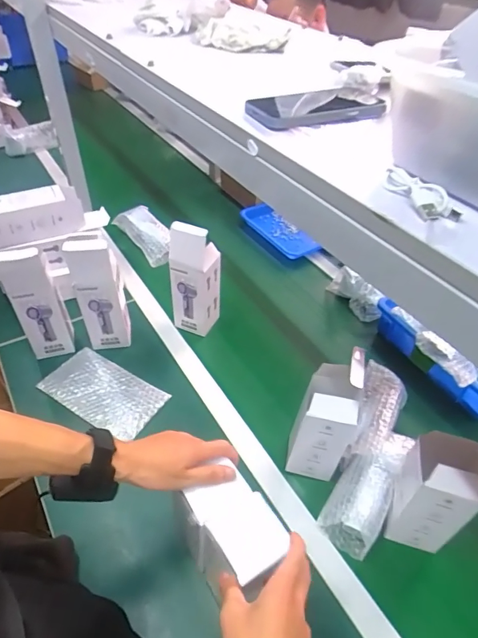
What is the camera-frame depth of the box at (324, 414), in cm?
62.9
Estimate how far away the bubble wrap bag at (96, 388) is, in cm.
78.6
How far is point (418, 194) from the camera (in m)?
0.33
